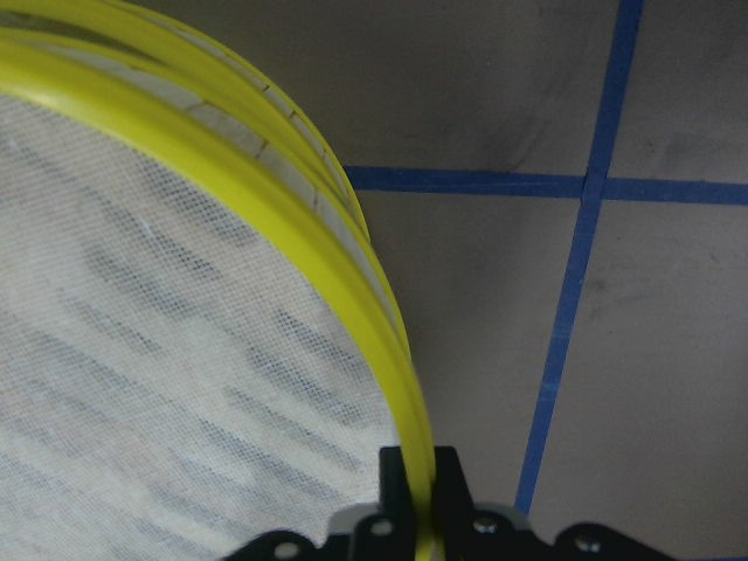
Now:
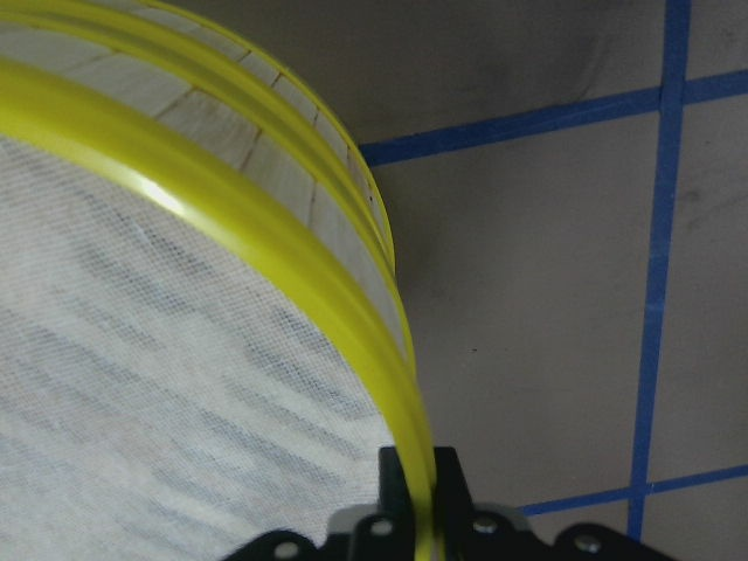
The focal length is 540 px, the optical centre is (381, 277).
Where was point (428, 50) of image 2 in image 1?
[380, 90]
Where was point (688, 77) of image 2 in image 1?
[610, 175]
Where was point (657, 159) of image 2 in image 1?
[572, 244]
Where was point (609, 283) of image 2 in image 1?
[511, 354]
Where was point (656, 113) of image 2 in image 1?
[577, 201]
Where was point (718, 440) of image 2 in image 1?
hidden
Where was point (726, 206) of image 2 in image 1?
[627, 302]
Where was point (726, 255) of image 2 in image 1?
[621, 349]
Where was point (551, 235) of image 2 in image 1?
[464, 295]
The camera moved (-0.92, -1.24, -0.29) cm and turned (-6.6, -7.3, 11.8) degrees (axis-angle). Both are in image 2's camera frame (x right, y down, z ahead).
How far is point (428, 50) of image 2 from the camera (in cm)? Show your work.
Match in image 1: (380, 90)
Lens distortion: small
With the camera's turn undone = (380, 90) rotated by (6.6, 7.3, -11.8) degrees = (403, 14)
Parallax in y = 14 - 50 = -36 px
Pixels from centre = 14 - 277 = -263 px
Depth = (focal length * move down - pixels from centre * move ahead) / parallax = (540 * (-1.24) - (-263) * (-0.29)) / (-36) = (-669.6 - 76.27) / (-36) = -745.87 / (-36) = 20.7 cm
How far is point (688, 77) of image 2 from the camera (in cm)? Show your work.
Match in image 1: (610, 175)
Lens distortion: small
With the camera's turn undone = (610, 175) rotated by (6.6, 7.3, -11.8) degrees = (670, 43)
Parallax in y = 43 - 77 = -34 px
Pixels from centre = 43 - 277 = -234 px
Depth = (focal length * move down - pixels from centre * move ahead) / parallax = (540 * (-1.24) - (-234) * (-0.29)) / (-34) = (-669.6 - 67.86) / (-34) = -737.46 / (-34) = 21.7 cm
